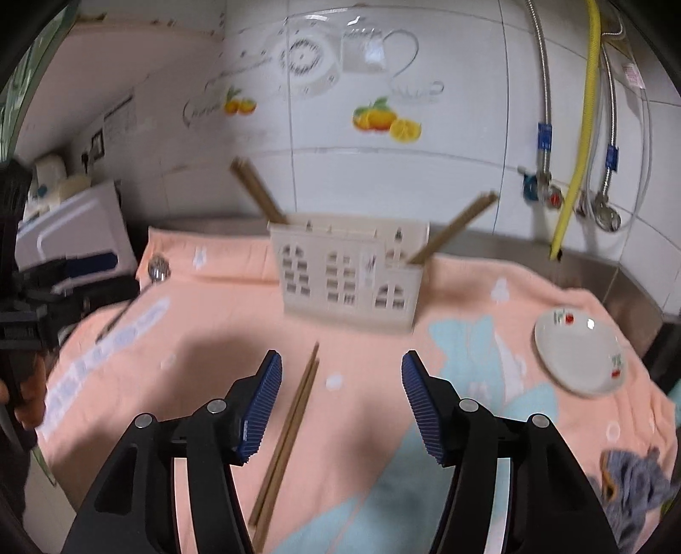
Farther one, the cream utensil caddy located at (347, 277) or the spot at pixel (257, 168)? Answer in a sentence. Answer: Between the cream utensil caddy located at (347, 277) and the spot at pixel (257, 168), the more distant from the lens is the spot at pixel (257, 168).
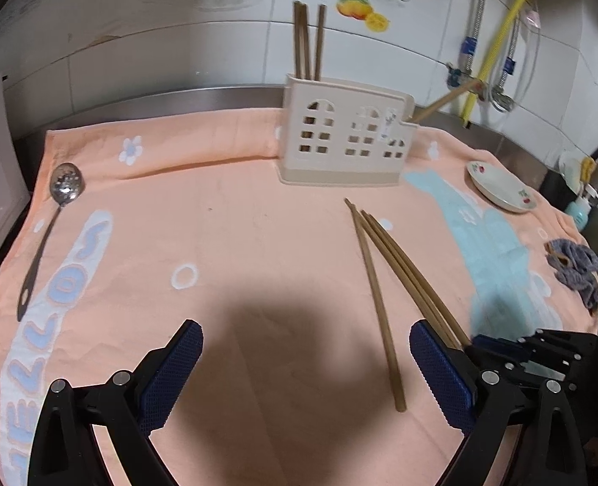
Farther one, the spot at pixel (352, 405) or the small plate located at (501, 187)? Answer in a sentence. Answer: Between the spot at pixel (352, 405) and the small plate located at (501, 187), the more distant from the lens is the small plate located at (501, 187).
